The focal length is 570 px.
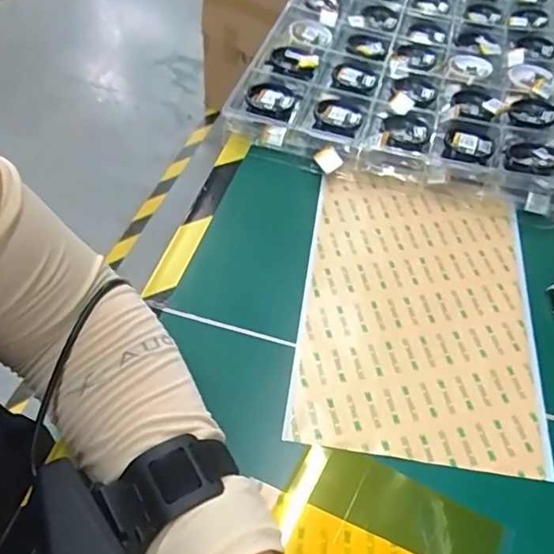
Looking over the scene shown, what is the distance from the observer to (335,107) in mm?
529

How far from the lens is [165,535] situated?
0.828ft

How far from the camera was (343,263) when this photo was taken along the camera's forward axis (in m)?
0.438

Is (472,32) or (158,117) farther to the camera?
(158,117)

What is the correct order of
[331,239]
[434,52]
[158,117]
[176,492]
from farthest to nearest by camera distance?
[158,117] > [434,52] > [331,239] > [176,492]

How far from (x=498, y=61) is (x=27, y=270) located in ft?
1.747

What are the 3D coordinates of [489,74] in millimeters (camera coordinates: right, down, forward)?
(218, -206, 589)

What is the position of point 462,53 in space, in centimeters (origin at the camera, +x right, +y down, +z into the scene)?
(19.8, -23.6, 61.6)

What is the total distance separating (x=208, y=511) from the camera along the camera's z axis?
255mm

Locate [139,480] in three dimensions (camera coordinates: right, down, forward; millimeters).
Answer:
(-64, 96, 267)

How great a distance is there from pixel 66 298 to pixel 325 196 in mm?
255

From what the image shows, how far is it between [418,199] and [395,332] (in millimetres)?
143

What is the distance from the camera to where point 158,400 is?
289 millimetres

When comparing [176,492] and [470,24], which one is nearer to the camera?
[176,492]

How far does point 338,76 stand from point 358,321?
11.01 inches

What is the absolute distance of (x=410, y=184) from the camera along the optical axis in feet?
1.623

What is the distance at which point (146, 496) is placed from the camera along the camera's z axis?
26.2 centimetres

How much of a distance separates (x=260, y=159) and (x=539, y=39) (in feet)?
1.224

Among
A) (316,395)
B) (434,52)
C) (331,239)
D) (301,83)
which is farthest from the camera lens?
(434,52)

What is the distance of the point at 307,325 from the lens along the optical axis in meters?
0.399

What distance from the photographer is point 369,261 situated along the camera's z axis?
442 millimetres

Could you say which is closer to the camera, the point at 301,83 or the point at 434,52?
the point at 301,83

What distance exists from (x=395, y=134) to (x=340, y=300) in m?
0.181
